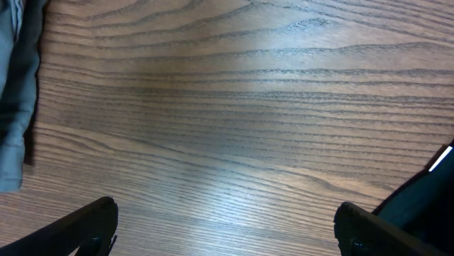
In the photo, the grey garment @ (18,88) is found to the left of the gripper.
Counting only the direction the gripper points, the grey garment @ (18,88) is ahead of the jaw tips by 98 mm.
